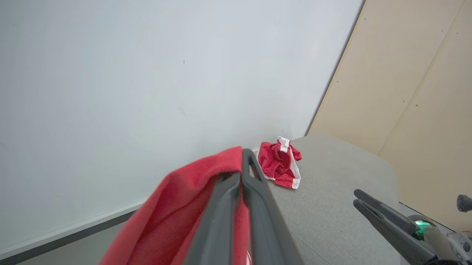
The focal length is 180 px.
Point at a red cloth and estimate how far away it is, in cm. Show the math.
Location: (277, 166)
Edges: (277, 184), (281, 142)
Size in pixels = sqrt((281 - 277)^2 + (184 - 142)^2) = 42 px
True size ≈ 12.4 cm
Depth = focal length * true size / size in pixels = 180 * 12.4 / 42 = 53.1 cm
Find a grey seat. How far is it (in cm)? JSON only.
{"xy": [336, 237], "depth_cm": 40.9}
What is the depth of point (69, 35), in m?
0.35
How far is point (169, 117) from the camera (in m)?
0.62
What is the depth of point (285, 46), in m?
0.88
